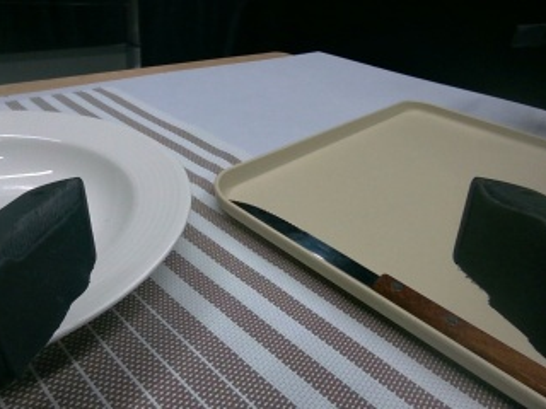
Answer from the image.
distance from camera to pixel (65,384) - 0.132 m
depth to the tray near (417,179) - 0.329 m
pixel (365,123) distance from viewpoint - 0.414 m
